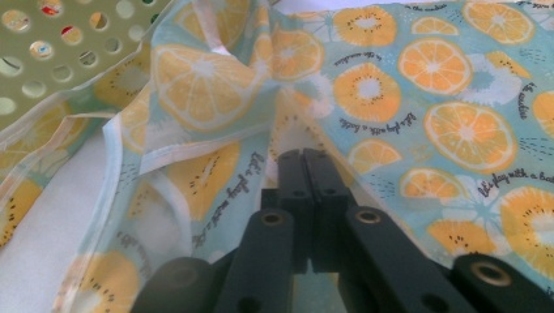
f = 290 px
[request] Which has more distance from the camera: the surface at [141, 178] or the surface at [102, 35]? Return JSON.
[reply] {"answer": "surface at [102, 35]"}
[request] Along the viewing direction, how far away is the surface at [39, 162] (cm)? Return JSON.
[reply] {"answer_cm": 15.7}
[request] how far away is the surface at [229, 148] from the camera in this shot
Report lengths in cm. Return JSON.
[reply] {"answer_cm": 13.1}
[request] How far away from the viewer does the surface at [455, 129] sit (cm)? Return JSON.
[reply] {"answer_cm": 16.9}
